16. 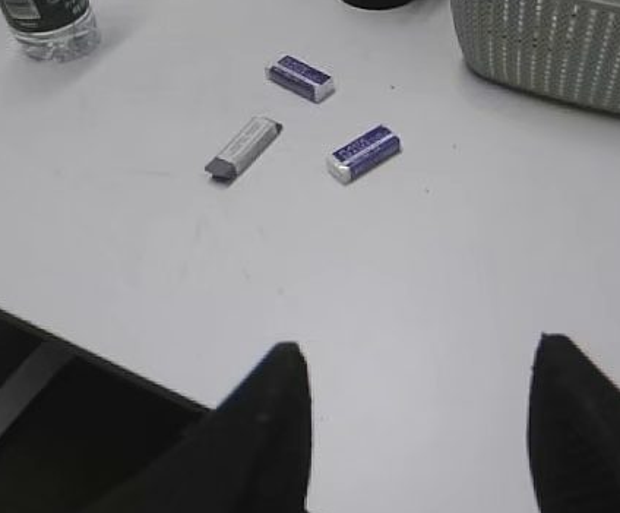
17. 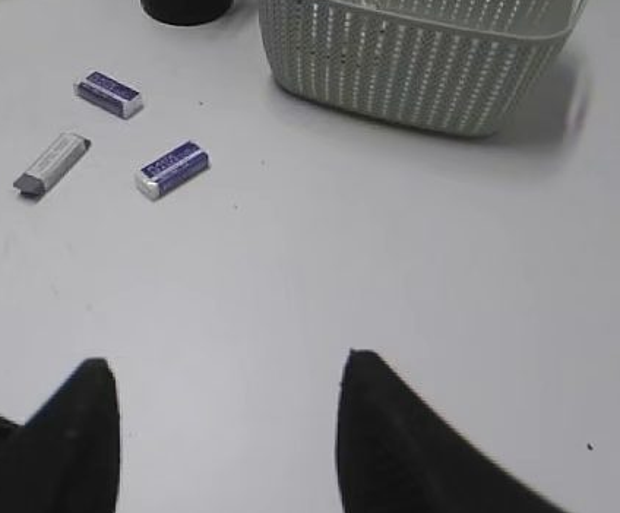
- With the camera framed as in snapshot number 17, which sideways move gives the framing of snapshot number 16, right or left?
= left
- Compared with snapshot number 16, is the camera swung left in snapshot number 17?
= no
